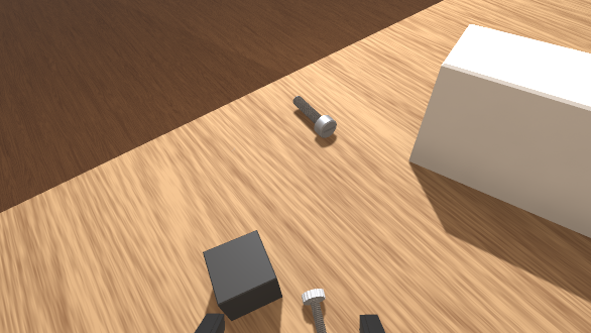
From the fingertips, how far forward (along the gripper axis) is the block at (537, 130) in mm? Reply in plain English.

To be level with the block at (537, 130), the gripper must still advance 45 millimeters.

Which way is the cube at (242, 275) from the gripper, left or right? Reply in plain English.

Measured against the claw, the cube at (242, 275) lies left.

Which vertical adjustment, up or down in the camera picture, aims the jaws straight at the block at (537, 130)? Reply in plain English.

Going by the hand-eye camera, the hand must shift toward the block at (537, 130) up.

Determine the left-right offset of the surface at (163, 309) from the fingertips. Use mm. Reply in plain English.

The horizontal offset in the image from the tool tip to the surface at (163, 309) is 84 millimeters left.

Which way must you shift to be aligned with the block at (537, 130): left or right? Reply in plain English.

Aligning the TCP with the block at (537, 130) requires a shift to the right.

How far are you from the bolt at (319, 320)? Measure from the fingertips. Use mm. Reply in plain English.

The straight-line distance between the gripper tips and the bolt at (319, 320) is 27 millimeters.

